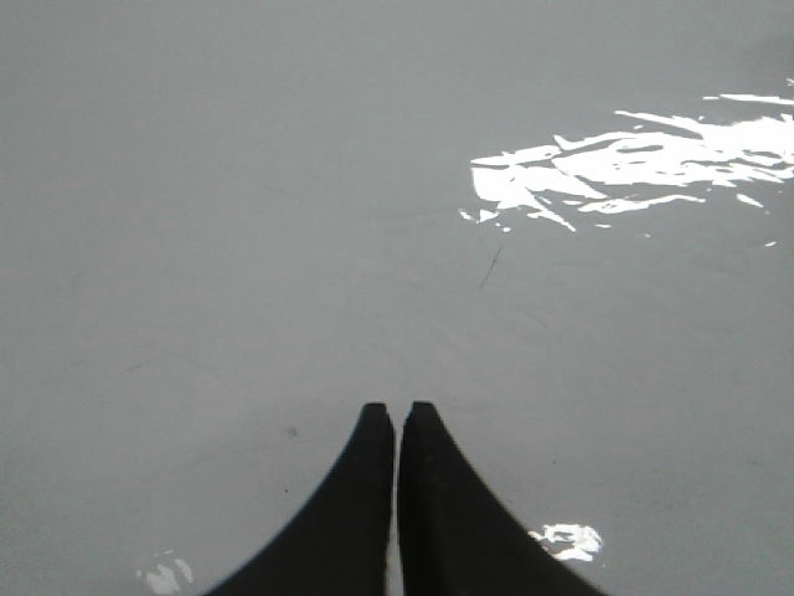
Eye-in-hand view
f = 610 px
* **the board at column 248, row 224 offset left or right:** 5.3 cm left.
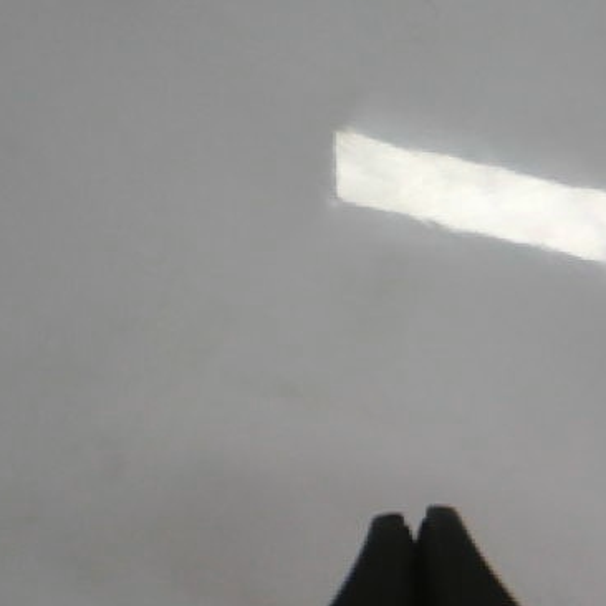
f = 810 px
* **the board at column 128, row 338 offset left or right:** 7.3 cm left.
